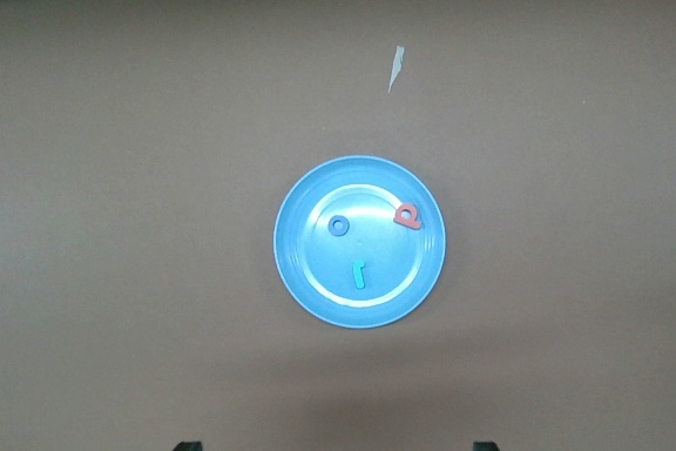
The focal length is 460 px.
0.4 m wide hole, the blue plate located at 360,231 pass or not Yes.
